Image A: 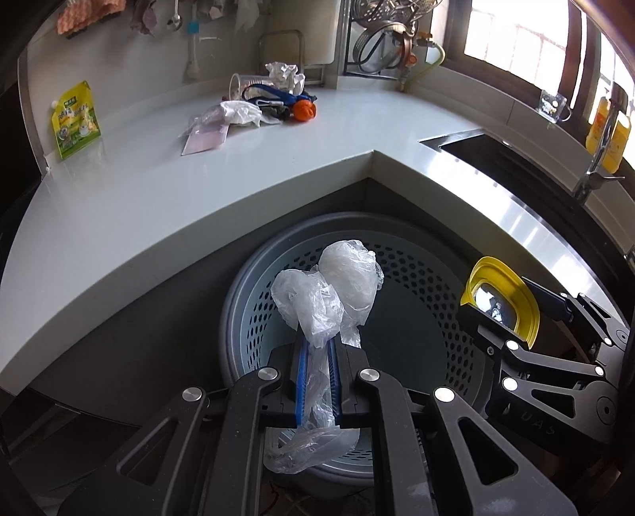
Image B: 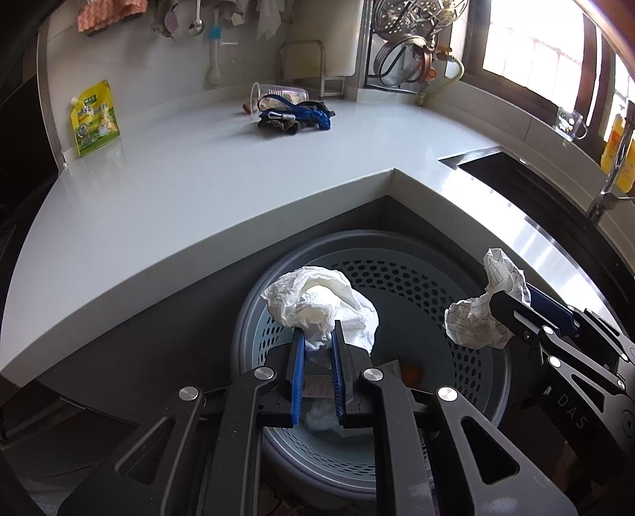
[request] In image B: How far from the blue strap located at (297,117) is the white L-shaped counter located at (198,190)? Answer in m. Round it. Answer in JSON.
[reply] {"answer_m": 0.19}
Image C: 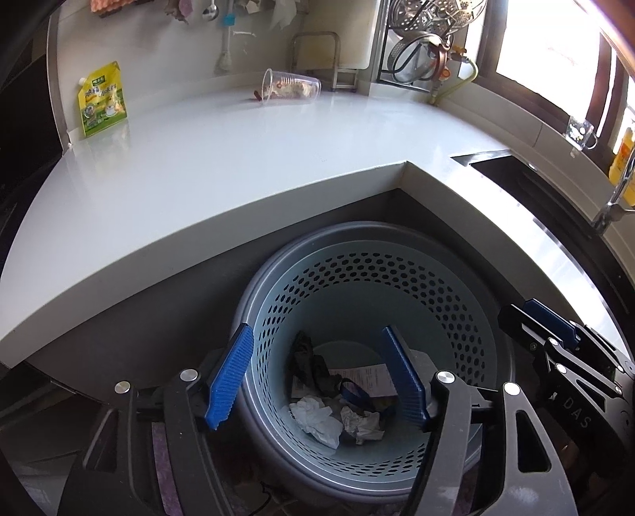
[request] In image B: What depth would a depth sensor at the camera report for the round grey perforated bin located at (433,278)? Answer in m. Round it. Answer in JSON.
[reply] {"answer_m": 0.27}
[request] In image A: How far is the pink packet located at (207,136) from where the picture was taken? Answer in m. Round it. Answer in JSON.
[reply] {"answer_m": 0.24}
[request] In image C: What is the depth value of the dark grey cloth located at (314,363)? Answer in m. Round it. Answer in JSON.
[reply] {"answer_m": 0.35}
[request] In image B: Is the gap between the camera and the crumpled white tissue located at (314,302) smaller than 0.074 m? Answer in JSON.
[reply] {"answer": false}
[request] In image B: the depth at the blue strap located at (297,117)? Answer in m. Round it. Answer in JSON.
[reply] {"answer_m": 0.30}
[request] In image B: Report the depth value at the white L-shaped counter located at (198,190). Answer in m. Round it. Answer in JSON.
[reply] {"answer_m": 0.20}
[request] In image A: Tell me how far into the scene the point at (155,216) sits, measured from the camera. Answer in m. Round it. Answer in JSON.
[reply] {"answer_m": 0.16}
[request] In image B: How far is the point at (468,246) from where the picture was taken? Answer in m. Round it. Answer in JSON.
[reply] {"answer_m": 0.22}
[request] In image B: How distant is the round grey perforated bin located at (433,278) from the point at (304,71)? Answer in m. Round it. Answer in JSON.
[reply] {"answer_m": 0.61}
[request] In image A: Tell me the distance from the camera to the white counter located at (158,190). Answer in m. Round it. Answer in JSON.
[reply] {"answer_m": 0.18}
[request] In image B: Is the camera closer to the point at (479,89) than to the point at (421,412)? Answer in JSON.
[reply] {"answer": false}
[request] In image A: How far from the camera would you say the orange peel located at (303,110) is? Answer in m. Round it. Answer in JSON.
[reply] {"answer_m": 0.28}
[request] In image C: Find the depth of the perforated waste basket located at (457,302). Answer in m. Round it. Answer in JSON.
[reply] {"answer_m": 0.26}
